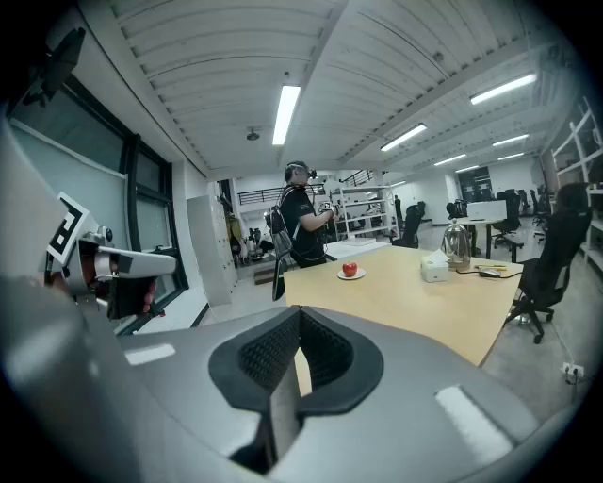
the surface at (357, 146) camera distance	314.6 centimeters
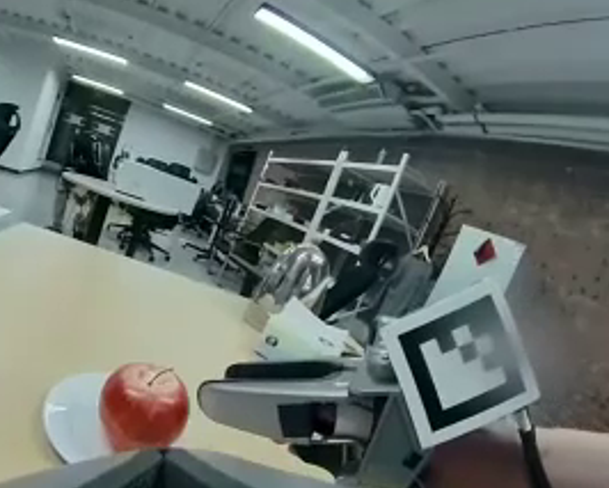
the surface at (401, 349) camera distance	17.9 centimeters
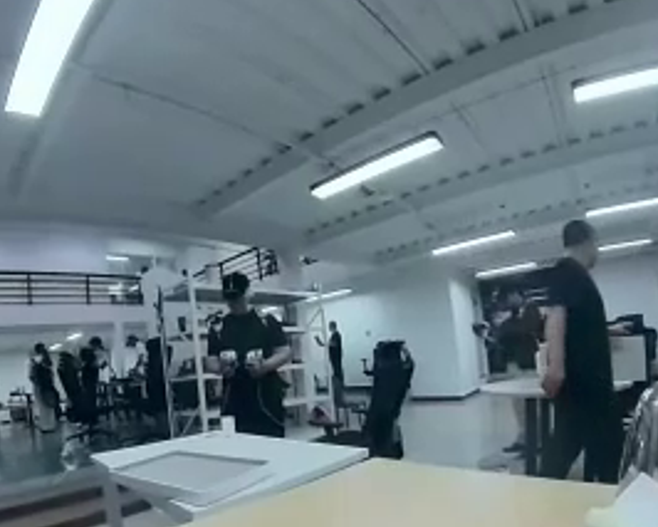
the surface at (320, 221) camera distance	514.5 centimeters
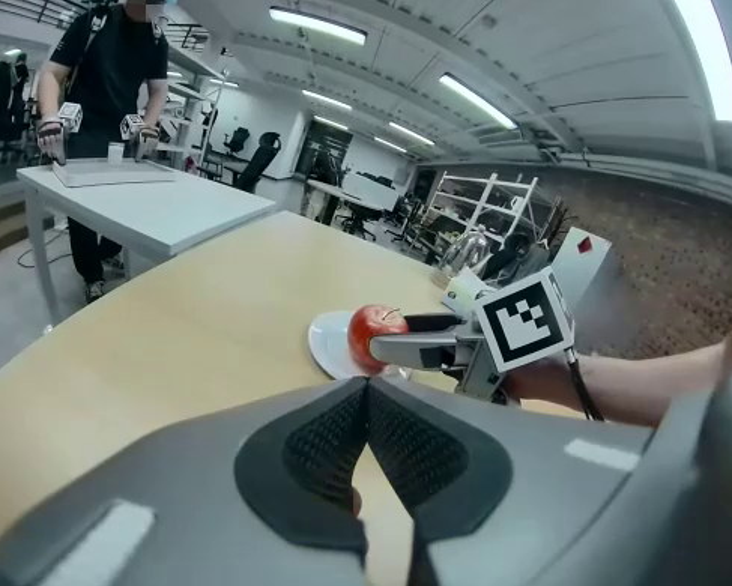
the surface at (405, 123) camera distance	422.9 centimeters
